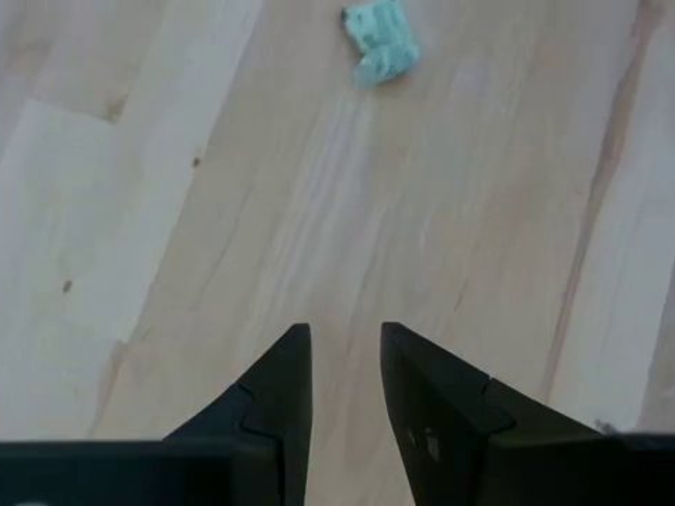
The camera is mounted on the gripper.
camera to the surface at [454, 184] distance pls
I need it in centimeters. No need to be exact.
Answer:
about 23 centimeters
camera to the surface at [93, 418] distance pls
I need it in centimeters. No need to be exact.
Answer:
about 20 centimeters
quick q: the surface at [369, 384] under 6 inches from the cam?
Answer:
no
